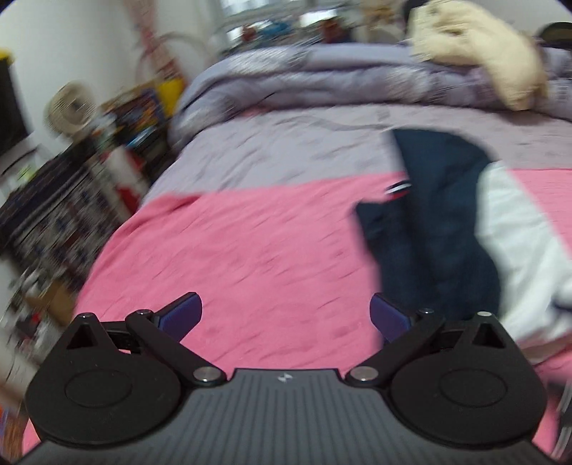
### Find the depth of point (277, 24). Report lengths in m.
2.12 m.

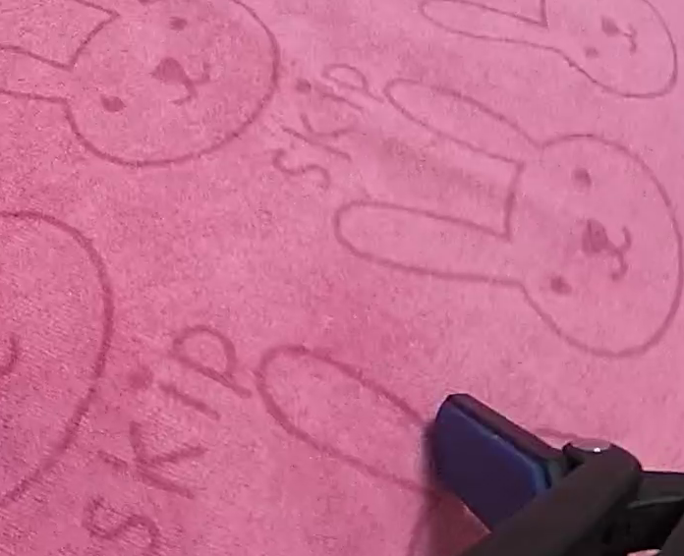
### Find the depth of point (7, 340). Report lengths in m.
0.16 m.

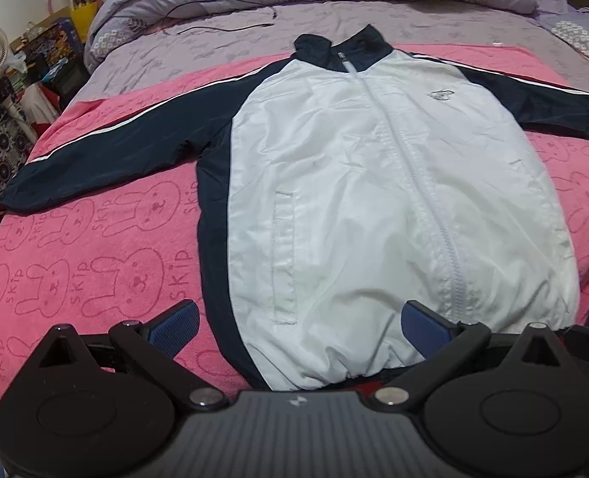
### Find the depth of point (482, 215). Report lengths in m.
0.26 m.

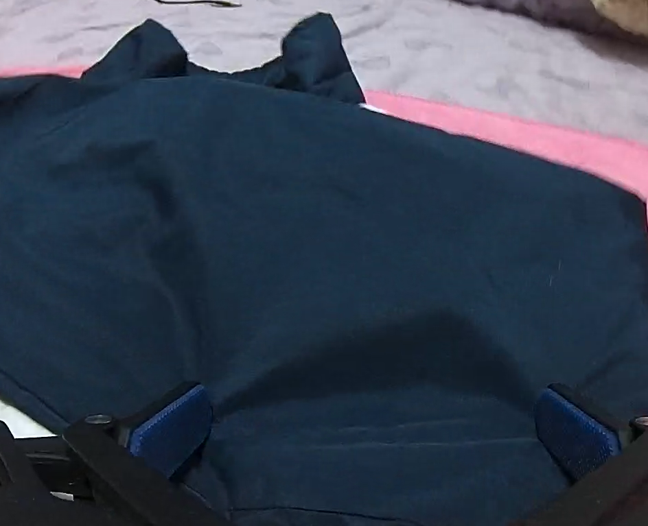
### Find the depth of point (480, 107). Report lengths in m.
0.37 m.

